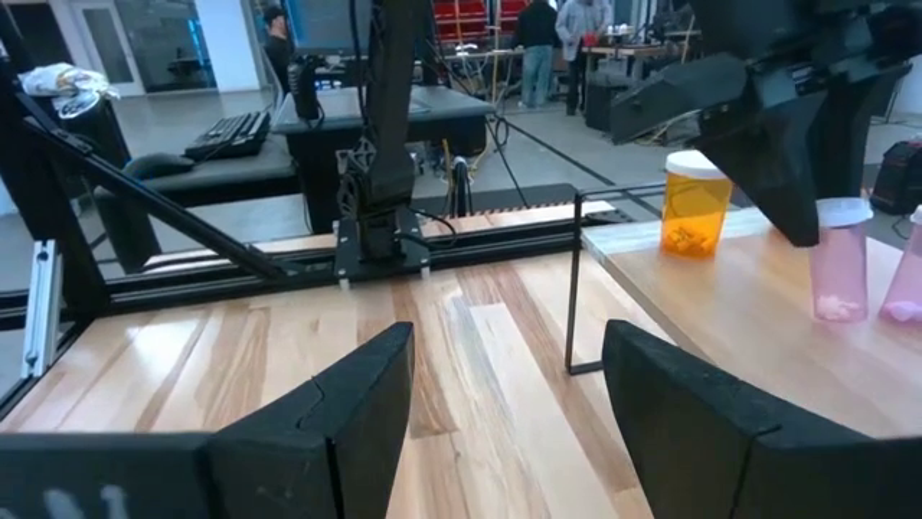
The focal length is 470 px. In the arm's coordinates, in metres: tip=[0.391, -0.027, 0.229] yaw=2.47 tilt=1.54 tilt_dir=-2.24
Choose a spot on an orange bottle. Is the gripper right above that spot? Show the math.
Orange bottle: at (693, 202)
Going straight down, the gripper lands: below the image
Gap right in the image ≈ 0.139 m
Gap up in the image ≈ 0.209 m
Image right, in the arm's axes = (cos(yaw), sin(yaw)) = (cos(2.47), sin(2.47)) = (-0.783, 0.622)
Image up, in the arm's axes = (-sin(yaw), cos(yaw)) = (-0.622, -0.783)
Move = gap right * image right + gap up * image up = 0.139 * (-0.783, 0.622) + 0.209 * (-0.622, -0.783) = (-0.239, -0.077) m
Goal = tip + move = (0.391, -0.027) + (-0.239, -0.077) = (0.152, -0.104) m
Distance to move = sqrt((-0.239)^2 + (-0.077)^2) = 0.251 m
Lined up (within 0.02 m)? 0.251 >= 0.02, so no
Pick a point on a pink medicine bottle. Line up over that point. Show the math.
Pink medicine bottle: at (840, 267)
Going straight down, the gripper lands: below the image
Gap right in the image ≈ 0.174 m
Gap up in the image ≈ 0.118 m
Image right, in the arm's axes = (cos(yaw), sin(yaw)) = (cos(2.47), sin(2.47)) = (-0.783, 0.622)
Image up, in the arm's axes = (-sin(yaw), cos(yaw)) = (-0.622, -0.783)
Move = gap right * image right + gap up * image up = 0.174 * (-0.783, 0.622) + 0.118 * (-0.622, -0.783) = (-0.210, 0.016) m
Goal = tip + move = (0.391, -0.027) + (-0.210, 0.016) = (0.181, -0.011) m
Distance to move = sqrt((-0.210)^2 + 0.016^2) = 0.211 m
Lined up before the move (within 0.02 m)? 0.211 >= 0.02, so no
